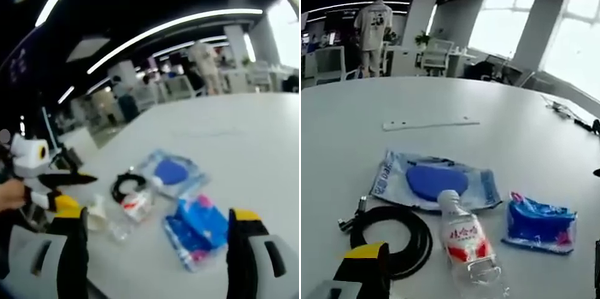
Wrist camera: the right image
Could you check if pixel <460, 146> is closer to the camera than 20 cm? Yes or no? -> no
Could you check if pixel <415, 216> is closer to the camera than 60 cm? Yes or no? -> yes
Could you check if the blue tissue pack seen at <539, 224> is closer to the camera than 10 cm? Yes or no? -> no
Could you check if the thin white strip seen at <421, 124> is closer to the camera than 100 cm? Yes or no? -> yes
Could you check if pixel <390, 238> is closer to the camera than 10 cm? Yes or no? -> no
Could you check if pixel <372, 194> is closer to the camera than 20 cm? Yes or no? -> no
